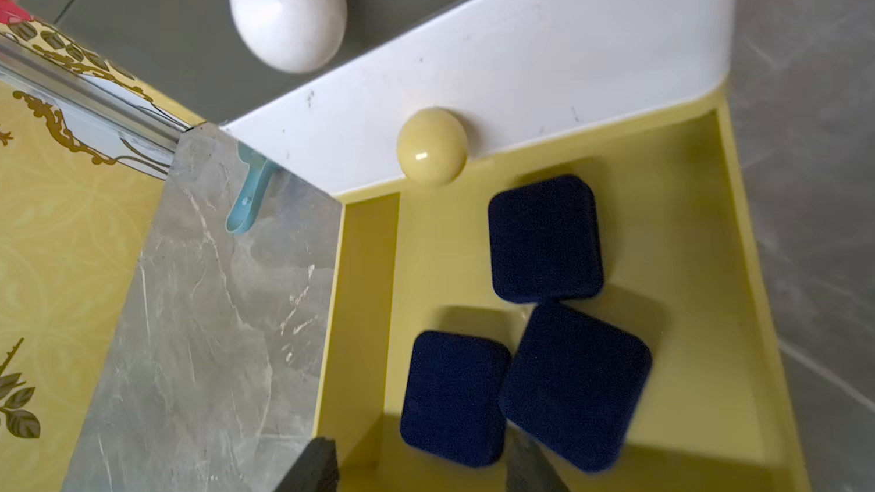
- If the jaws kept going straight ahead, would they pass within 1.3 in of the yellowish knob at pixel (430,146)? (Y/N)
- N.
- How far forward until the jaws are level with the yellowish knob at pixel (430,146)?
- Approximately 3.3 in.
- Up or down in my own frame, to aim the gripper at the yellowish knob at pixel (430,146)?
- Up.
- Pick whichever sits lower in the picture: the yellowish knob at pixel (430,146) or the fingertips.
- The fingertips.
